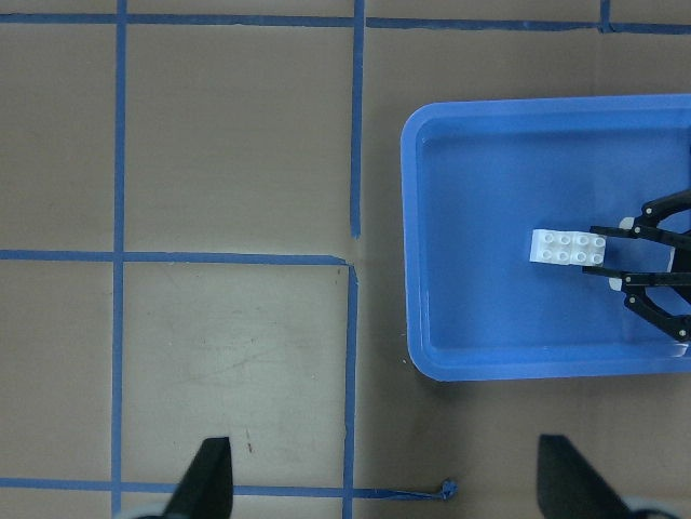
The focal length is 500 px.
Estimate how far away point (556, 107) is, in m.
0.470
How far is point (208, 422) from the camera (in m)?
0.515
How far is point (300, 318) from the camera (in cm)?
51.1
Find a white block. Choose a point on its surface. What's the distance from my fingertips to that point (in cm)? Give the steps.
Where the fingertips would meet: pixel (386, 441), depth ≈ 16.0 cm
White block: pixel (559, 248), depth ≈ 48.5 cm
Forward = object depth - fingertip depth = 48.5 - 16.0 = 32.5 cm
Right of the fingertips ≈ 19.2 cm
Down from the fingertips ≈ -6.9 cm
Straight-line distance = √(forward² + right² + down²) = √(32.5² + 19.2² + (-6.9)²) = 38.4 cm
